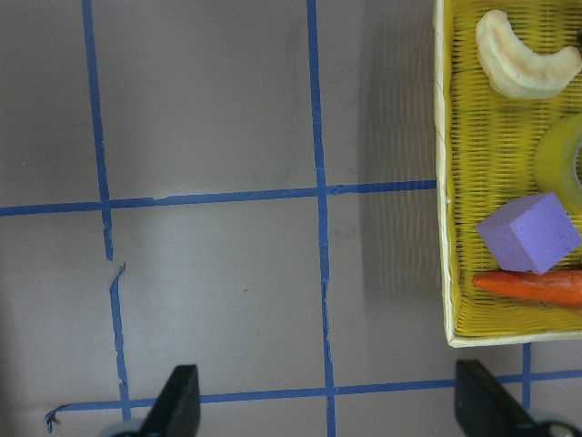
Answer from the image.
the basket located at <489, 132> distance from fingertips (inches) = 15.7
side shift to align with the tape located at <560, 143> (inches; count left as positive) = -10.2
Cam view up-or-down from the gripper axis for the tape located at <560, 143> = up
